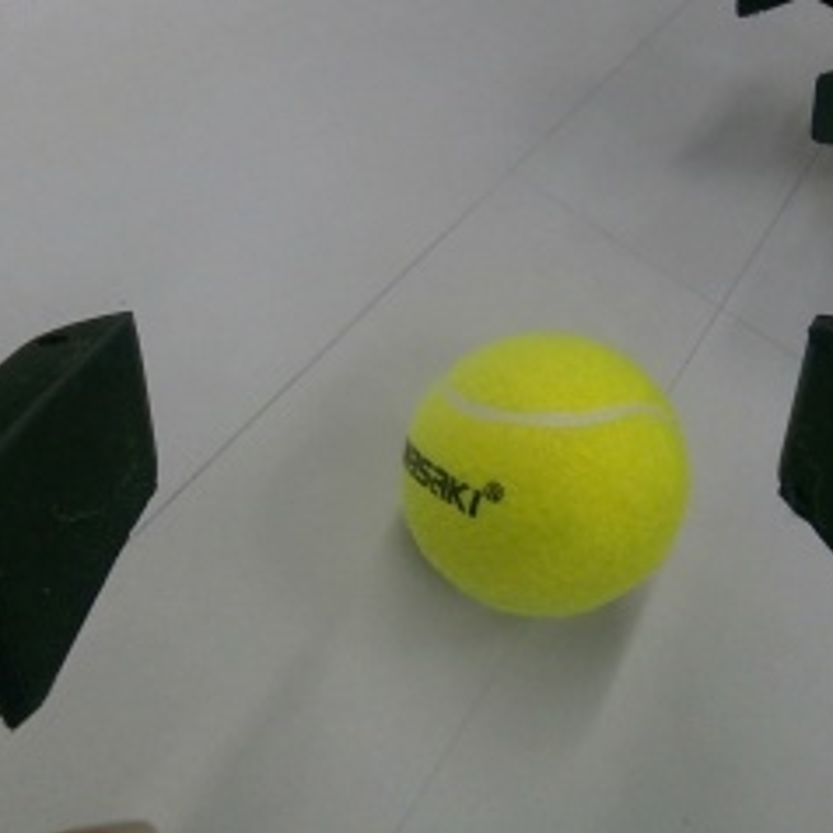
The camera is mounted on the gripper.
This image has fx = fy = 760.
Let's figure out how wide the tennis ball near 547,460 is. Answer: approximately 62 millimeters
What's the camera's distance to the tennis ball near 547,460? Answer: approximately 152 millimeters
